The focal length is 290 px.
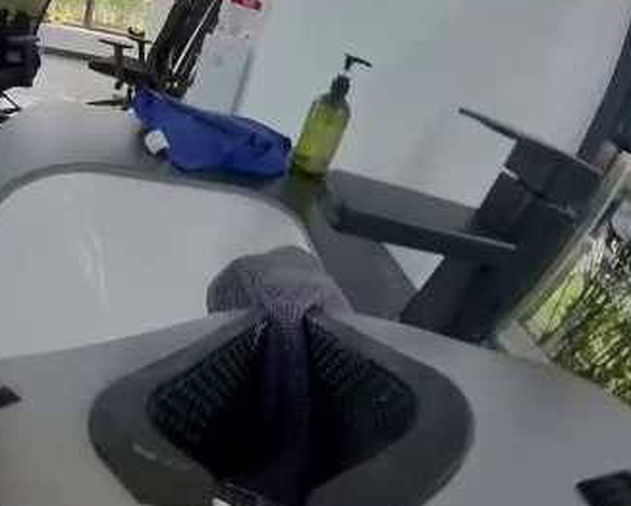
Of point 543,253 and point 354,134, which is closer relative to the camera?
point 543,253

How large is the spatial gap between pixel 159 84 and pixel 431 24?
205.1 cm

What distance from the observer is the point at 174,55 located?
166.2 centimetres

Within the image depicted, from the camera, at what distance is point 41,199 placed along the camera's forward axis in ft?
0.66

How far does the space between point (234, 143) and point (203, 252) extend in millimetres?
156

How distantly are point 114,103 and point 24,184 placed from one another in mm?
2371

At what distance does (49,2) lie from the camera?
858 mm

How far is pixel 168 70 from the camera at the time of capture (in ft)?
5.52

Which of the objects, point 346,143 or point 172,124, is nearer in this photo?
point 172,124

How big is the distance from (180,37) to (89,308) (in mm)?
2297

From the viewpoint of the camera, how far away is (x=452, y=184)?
1.240 ft

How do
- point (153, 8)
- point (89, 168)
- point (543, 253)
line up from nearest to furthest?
point (543, 253), point (89, 168), point (153, 8)

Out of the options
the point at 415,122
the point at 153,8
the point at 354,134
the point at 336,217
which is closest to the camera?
the point at 336,217

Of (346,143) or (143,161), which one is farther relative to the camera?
(346,143)

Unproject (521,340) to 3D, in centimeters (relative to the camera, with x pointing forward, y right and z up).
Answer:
(66.6, 50.1, -23.9)

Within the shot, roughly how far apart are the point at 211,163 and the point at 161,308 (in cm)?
20.0

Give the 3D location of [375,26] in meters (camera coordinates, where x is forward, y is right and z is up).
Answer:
(0.500, 0.144, 0.477)

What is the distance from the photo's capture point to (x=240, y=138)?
1.111 feet

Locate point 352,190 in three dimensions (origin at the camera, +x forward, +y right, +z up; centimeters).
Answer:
(13.9, 1.8, 3.0)

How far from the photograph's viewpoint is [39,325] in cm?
14.9

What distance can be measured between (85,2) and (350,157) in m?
4.69

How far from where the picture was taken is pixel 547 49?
23.7 cm

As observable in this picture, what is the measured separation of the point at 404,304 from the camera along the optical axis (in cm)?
29.1
